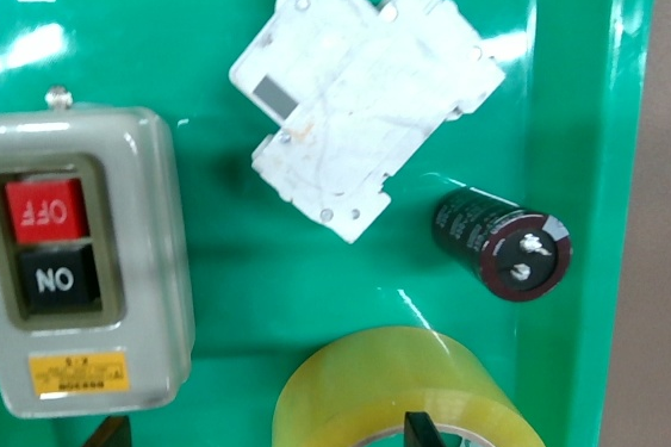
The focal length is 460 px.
Is the direct distance between the tape seen at 390,374 and the gripper's fingertips over 0.08 m?

No

In the image, which vertical direction moves the gripper away from the dark capacitor seen at 504,243?

Down

Should the dark capacitor seen at 504,243 go down or up in the frame in order to reach the white breaker seen at 361,89?

Up

Keeping the dark capacitor seen at 504,243 still, would the gripper need to go left to be in line with it?

No

Would you say the white breaker seen at 361,89 is to the left of my fingertips?

No

